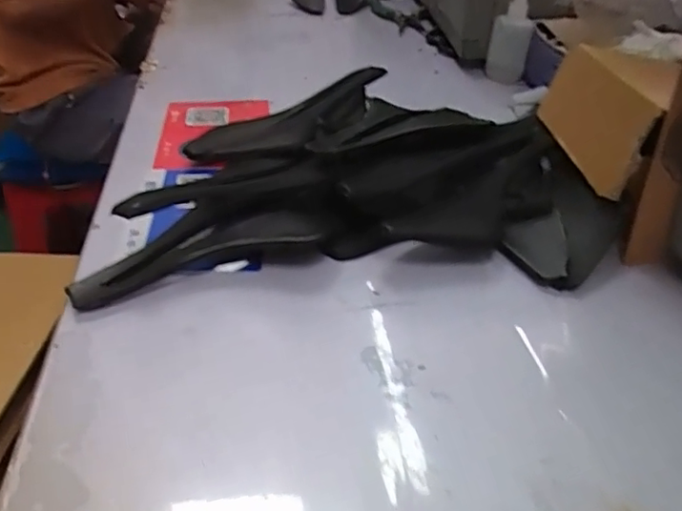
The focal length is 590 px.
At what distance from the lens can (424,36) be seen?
0.889 meters

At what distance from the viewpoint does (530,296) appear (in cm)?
44.9

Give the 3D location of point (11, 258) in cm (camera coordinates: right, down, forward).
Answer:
(-55.5, 0.6, 95.3)

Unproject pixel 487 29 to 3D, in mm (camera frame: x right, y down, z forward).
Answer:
(185, -286, 756)

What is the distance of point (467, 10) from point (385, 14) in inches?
8.92

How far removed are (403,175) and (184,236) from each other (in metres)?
0.191

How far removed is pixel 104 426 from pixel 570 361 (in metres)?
0.301

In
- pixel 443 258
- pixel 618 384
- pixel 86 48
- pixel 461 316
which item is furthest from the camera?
pixel 86 48

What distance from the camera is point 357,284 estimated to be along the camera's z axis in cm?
45.0

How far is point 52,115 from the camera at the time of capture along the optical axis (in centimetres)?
112.4

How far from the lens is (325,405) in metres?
0.363

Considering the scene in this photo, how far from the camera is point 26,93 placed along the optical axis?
1111 millimetres

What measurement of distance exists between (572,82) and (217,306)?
0.424 metres

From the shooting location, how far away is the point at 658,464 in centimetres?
34.1

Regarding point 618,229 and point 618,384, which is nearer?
point 618,384

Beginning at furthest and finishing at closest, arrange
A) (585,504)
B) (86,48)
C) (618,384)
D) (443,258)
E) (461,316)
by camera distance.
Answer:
(86,48)
(443,258)
(461,316)
(618,384)
(585,504)

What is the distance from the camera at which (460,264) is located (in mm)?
481

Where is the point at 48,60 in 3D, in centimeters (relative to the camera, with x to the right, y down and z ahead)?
(-54.9, -36.6, 106.5)

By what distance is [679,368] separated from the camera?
0.403m

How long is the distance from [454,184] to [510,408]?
21.6 cm

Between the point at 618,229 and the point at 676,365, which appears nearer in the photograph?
the point at 676,365

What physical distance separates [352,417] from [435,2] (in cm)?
78.4

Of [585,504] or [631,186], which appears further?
[631,186]
